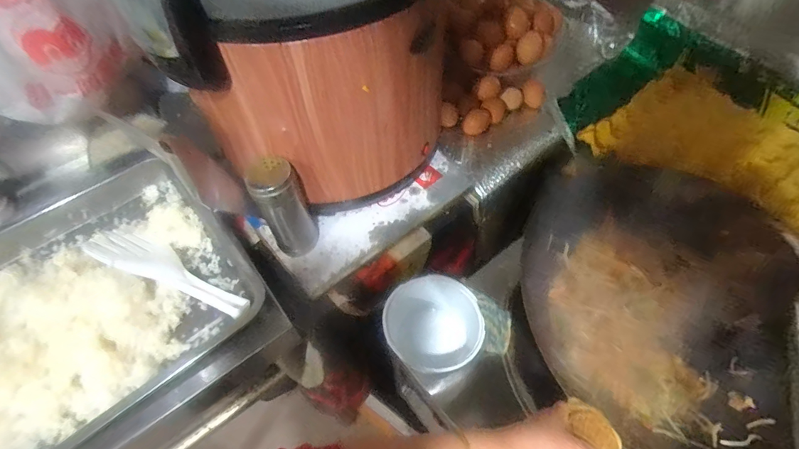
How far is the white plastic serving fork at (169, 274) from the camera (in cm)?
56.2
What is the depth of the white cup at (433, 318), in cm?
58.9
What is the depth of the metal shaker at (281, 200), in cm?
58.0
